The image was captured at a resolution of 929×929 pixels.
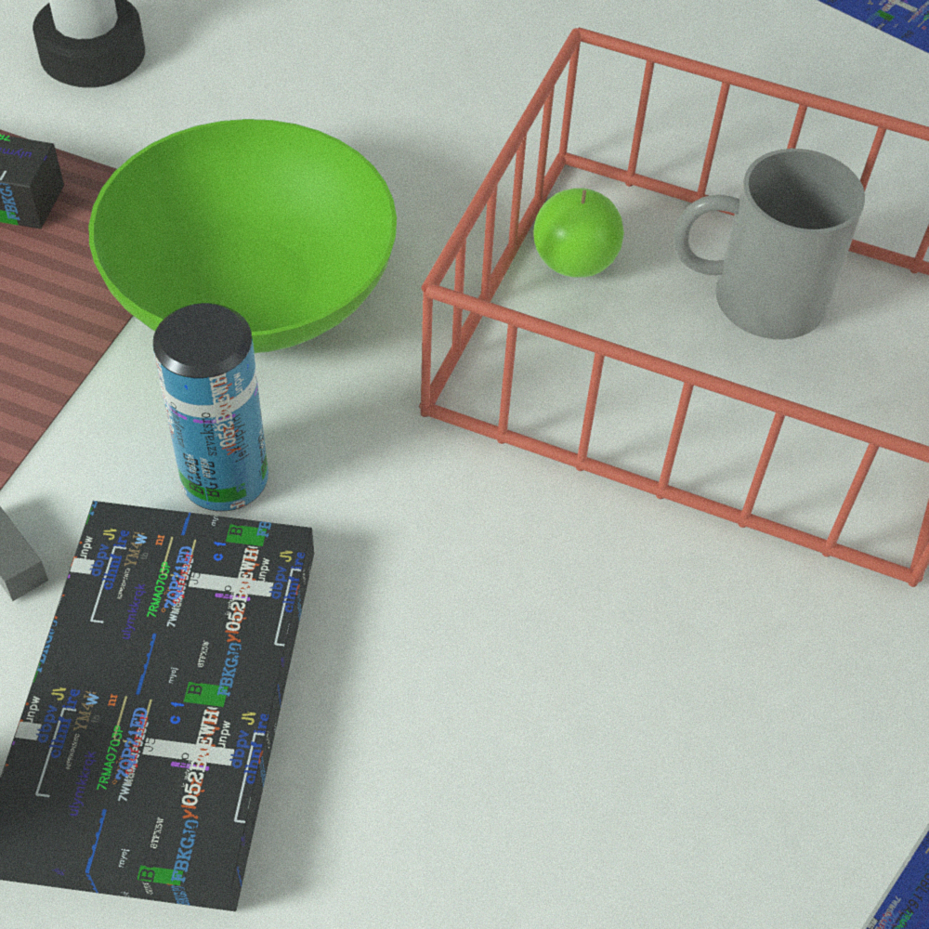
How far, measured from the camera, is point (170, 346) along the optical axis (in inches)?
30.60

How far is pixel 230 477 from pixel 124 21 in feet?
1.423

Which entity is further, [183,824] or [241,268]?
[241,268]

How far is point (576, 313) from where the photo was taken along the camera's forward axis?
0.982m

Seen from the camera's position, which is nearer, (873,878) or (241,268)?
(873,878)

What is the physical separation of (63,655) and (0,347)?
25.4 centimetres

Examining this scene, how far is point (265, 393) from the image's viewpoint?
932mm

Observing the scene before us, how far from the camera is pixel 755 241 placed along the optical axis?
920 millimetres

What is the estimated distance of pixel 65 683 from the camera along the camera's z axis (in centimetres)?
77.4

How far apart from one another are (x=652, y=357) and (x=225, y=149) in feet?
1.205

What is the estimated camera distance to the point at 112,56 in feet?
3.540

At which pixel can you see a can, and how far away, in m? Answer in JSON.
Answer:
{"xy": [213, 404], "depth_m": 0.790}

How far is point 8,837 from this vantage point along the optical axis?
72.3 cm

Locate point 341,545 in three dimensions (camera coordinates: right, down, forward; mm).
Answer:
(-73, 48, 866)

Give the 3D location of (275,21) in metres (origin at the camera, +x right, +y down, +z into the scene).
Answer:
(-0.149, -0.350, 1.153)

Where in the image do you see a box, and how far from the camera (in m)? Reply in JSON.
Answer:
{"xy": [155, 707], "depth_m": 0.767}

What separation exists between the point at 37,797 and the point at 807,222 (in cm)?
60.8

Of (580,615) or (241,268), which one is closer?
(580,615)

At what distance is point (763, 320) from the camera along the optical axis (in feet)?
3.161
